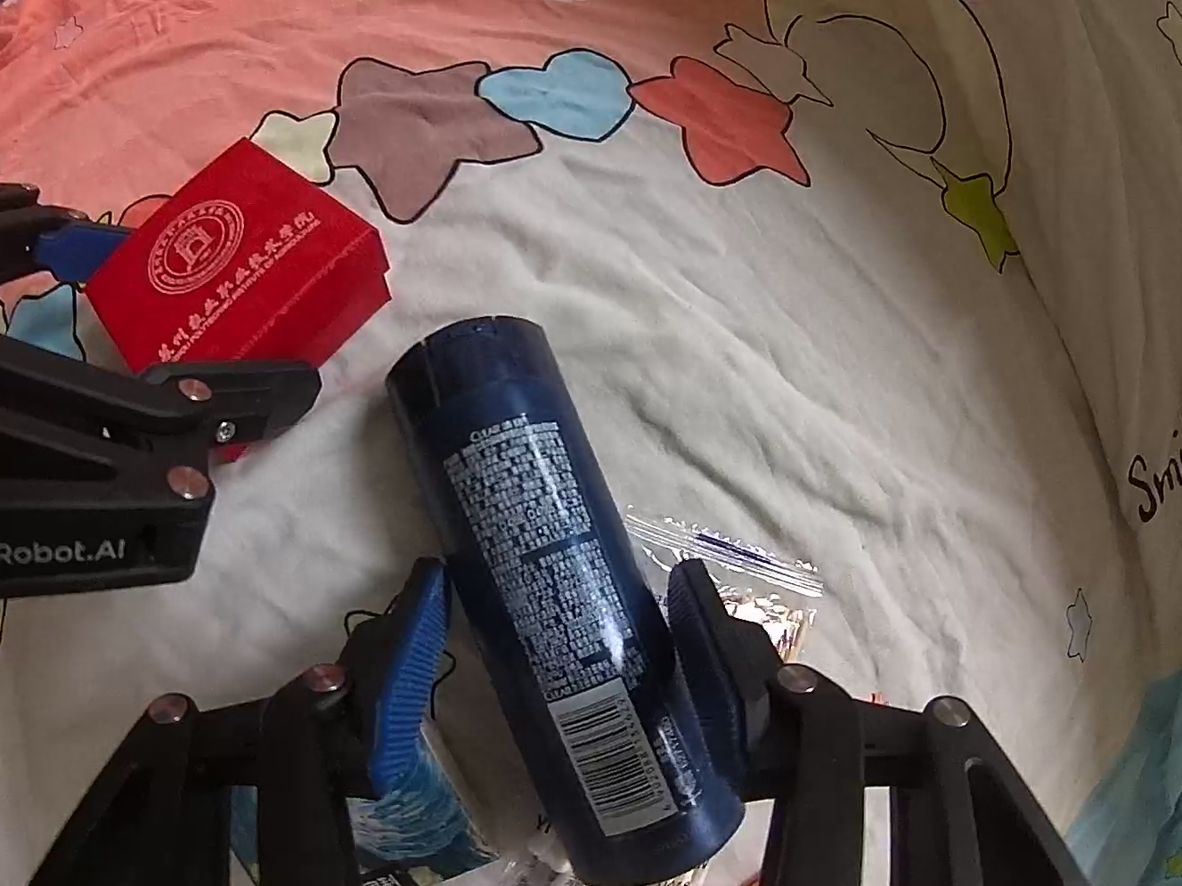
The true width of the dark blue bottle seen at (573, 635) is 3.6 centimetres.
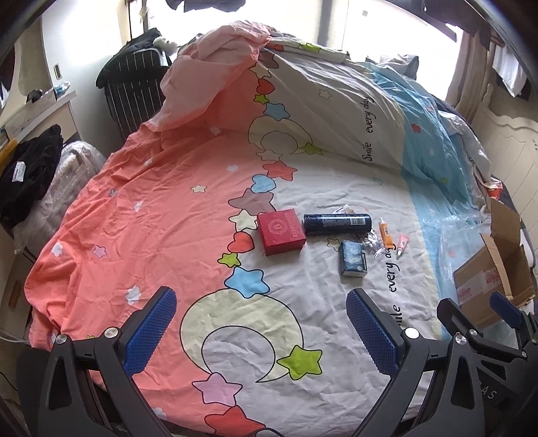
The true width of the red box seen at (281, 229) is 7.2 centimetres.
